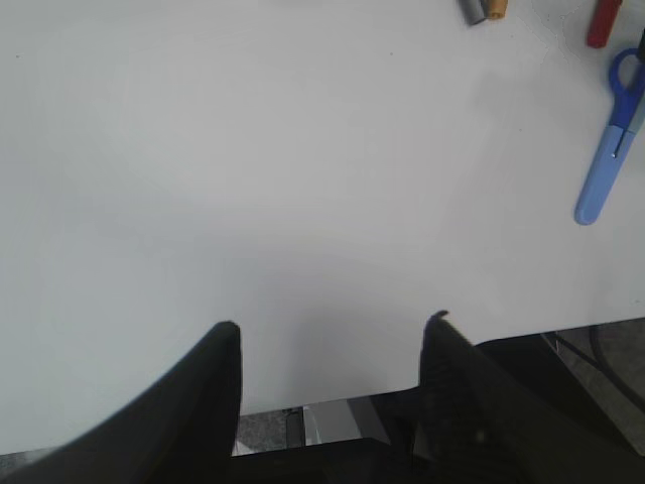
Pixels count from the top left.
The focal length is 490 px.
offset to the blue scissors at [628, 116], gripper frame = 8.0 in to the right, then 0.8 in up, then 9.6 in forward.
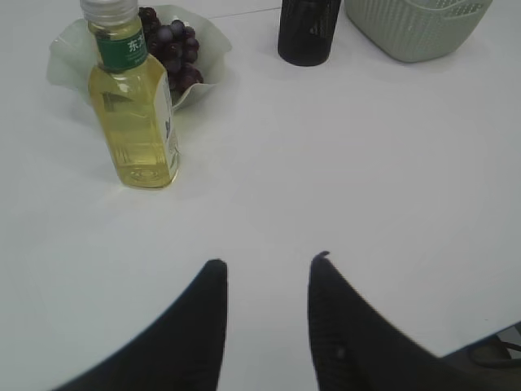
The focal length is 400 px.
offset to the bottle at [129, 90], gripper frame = 4.5 in to the left, then 0.9 in up, then 9.5 in forward.
